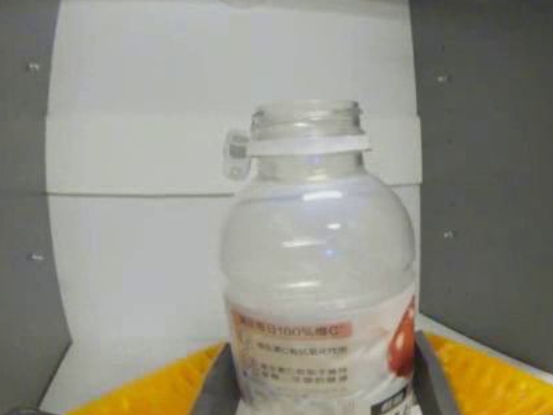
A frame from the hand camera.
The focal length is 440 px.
The surface at (x=457, y=167) and the upright bottle located at (x=322, y=312): which is further from the camera?
the surface at (x=457, y=167)
What's the camera depth reading for the surface at (x=181, y=254)?
392 millimetres
What's the distance from my viewpoint to the surface at (x=188, y=328)?
407 millimetres
Give me the range from the camera to the surface at (x=142, y=38).
349 millimetres
From where this photo was taken, how far away is the surface at (x=232, y=270)?
126 millimetres
What's the depth to the surface at (x=310, y=349)?
114 millimetres
Give the 3D distance separating the upright bottle located at (x=322, y=312) and the surface at (x=188, y=328).
329 millimetres
